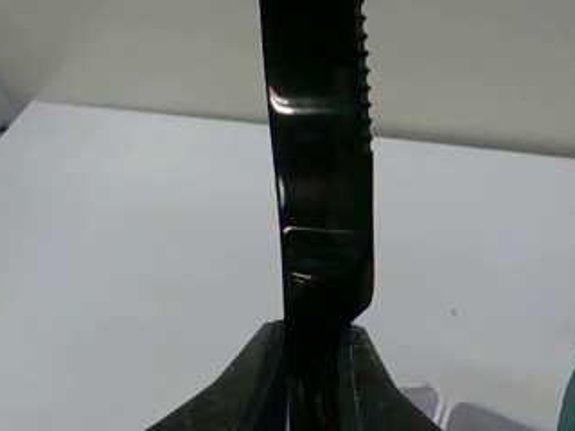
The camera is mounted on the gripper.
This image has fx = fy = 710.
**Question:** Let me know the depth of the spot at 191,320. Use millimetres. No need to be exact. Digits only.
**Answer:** 504

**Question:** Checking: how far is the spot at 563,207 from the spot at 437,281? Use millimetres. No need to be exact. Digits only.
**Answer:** 102

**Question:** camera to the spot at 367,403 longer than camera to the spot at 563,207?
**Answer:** no

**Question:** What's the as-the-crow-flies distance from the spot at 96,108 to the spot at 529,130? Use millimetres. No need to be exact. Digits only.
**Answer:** 420

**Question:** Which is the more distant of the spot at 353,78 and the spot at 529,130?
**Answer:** spot at 529,130

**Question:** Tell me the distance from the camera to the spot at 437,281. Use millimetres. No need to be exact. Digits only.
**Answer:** 465

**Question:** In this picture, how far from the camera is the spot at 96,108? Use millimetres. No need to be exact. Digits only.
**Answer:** 710

